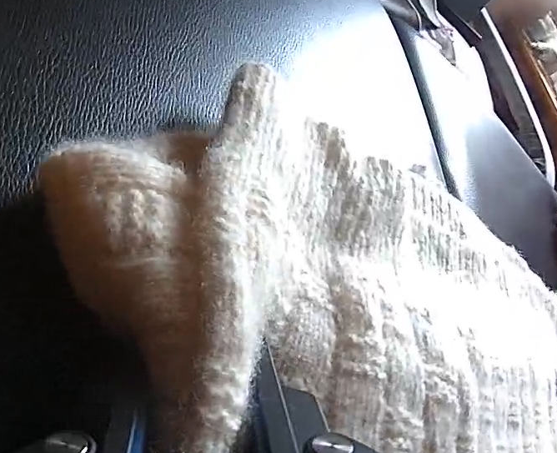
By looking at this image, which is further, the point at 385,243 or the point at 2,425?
the point at 385,243

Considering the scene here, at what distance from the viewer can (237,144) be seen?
146 millimetres

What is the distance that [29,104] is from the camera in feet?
0.451

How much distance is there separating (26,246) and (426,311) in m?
0.139

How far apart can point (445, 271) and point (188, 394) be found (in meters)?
0.165

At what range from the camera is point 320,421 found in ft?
0.307

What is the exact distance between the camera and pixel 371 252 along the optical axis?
0.191 meters

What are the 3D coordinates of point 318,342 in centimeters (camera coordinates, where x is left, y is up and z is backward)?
(-1.2, -3.3, -14.2)

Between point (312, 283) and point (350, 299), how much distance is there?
0.014m

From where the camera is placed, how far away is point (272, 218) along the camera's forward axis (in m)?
0.141

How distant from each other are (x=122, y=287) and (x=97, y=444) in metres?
0.038

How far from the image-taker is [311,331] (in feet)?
0.470

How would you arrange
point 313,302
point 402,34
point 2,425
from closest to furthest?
point 2,425 → point 313,302 → point 402,34

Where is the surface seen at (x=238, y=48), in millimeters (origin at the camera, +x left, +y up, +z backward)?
(18, 84, -231)

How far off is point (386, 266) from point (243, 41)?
0.127m

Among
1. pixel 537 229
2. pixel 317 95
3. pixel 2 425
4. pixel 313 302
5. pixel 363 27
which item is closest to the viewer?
pixel 2 425

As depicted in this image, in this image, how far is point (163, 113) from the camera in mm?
178

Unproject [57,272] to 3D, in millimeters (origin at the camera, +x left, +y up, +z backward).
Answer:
(58, -13, -126)

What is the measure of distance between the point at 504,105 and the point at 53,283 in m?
1.142

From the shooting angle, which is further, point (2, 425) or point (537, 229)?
point (537, 229)

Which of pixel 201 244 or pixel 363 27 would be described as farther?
pixel 363 27

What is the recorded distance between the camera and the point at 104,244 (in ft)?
0.355

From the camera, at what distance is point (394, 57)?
391 mm
